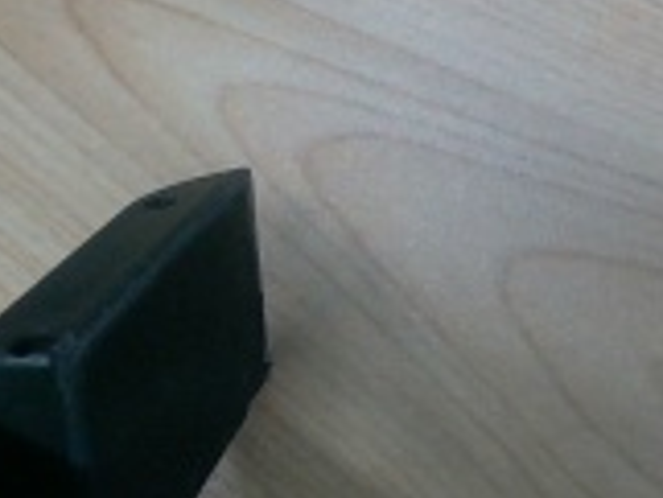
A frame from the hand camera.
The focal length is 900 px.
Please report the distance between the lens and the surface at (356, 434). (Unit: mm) About 101 mm.
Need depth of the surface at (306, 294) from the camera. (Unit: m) About 0.109 m.
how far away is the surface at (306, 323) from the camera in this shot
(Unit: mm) About 108 mm.
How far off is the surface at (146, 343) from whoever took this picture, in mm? About 71 mm.
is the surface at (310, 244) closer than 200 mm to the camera Yes.
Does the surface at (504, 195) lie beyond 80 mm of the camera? Yes.
